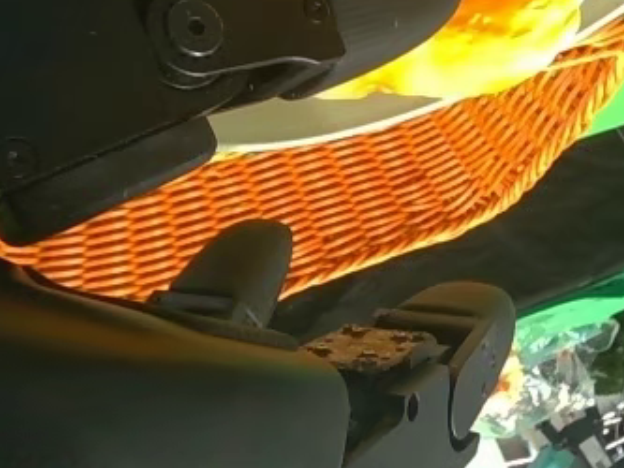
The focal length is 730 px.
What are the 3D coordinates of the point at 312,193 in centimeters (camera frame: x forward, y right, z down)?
(39.4, 0.0, -2.2)

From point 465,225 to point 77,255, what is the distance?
8.07 inches

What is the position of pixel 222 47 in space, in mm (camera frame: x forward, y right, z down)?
(81, -10, -21)

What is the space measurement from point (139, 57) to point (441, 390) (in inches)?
2.59

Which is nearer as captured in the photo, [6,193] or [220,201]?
[6,193]

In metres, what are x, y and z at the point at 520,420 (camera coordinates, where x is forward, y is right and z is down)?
(0.946, 0.270, 0.241)

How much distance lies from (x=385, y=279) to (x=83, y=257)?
573 mm

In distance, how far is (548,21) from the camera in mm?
151

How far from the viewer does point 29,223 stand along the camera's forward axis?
0.244ft

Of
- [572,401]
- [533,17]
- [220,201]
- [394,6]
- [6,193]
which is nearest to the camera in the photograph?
[6,193]

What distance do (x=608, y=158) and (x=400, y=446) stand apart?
95.1 centimetres

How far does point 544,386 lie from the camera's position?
3.176 feet

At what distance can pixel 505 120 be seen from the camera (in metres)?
0.371

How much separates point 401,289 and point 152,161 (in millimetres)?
837

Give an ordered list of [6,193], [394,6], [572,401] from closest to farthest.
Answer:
[6,193] < [394,6] < [572,401]

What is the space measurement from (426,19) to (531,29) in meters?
0.057

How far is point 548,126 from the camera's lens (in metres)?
0.339

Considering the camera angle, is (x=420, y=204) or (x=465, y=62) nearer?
(x=465, y=62)

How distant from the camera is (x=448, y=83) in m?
0.158

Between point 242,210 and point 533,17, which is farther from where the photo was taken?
point 242,210

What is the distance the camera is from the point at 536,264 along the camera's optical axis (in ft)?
3.031

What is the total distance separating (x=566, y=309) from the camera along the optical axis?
0.962 m

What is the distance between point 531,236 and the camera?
93.2 cm
